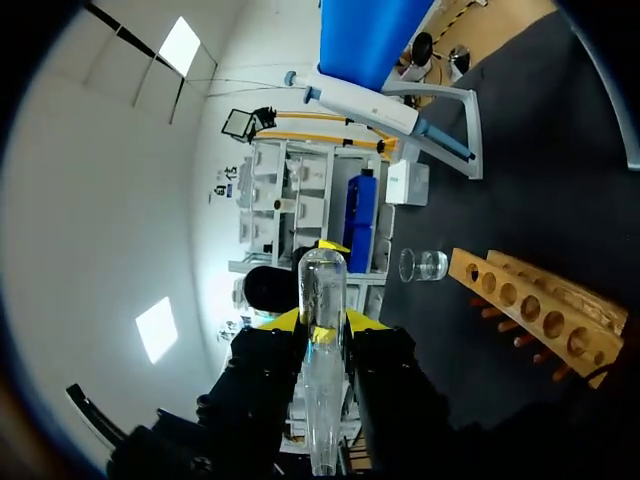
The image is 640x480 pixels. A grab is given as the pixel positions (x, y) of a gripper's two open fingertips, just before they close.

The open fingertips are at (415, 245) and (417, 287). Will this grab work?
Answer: Yes

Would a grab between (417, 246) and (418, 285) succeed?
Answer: Yes

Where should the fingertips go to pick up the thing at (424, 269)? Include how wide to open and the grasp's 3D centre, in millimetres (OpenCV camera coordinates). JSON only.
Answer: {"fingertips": [[418, 287], [420, 244]], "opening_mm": 83, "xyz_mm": [184, 61, 374]}

